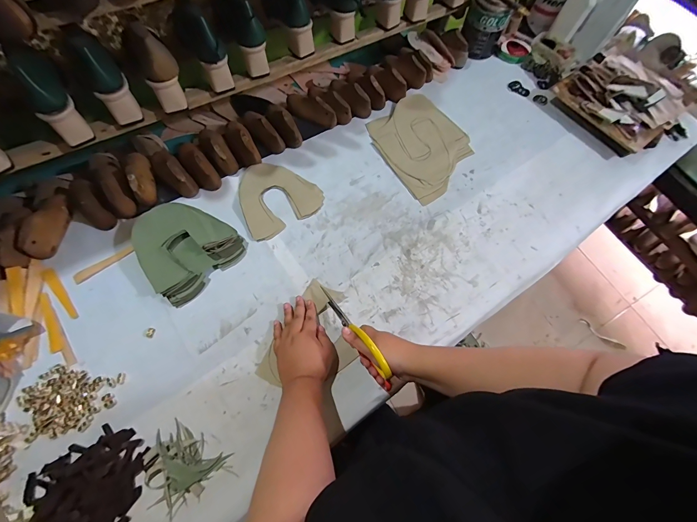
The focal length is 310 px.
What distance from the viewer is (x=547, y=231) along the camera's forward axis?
0.681m

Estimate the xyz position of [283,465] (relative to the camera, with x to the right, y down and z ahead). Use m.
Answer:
(-0.071, 0.222, 0.336)

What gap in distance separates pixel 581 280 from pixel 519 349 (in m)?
1.417

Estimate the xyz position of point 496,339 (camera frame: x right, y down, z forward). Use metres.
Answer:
(0.655, 0.345, 1.365)

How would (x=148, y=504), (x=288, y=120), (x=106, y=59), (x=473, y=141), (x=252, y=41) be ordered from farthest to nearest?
(x=473, y=141) > (x=288, y=120) > (x=252, y=41) > (x=106, y=59) > (x=148, y=504)

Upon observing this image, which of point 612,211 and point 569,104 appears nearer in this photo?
point 612,211

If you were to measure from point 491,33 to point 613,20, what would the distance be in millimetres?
318

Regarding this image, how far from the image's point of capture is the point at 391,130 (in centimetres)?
76.1

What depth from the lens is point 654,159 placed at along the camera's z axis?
79.3cm

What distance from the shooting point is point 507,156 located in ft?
2.473

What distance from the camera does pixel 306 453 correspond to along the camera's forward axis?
36.1 cm

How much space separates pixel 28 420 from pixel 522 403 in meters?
0.708

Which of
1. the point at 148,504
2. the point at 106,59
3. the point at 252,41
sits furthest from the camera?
the point at 252,41

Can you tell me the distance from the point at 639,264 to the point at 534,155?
115.1cm

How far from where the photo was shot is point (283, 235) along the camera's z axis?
2.126 ft

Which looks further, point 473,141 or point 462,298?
point 473,141

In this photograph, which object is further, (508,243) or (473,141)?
(473,141)

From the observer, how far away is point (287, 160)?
71.2cm

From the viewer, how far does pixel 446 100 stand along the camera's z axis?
84.5 cm

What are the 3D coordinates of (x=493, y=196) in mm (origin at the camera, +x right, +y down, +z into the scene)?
(339, -151, 720)

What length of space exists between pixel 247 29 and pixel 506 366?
28.89 inches

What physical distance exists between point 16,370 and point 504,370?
0.769m

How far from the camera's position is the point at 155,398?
51.9 centimetres
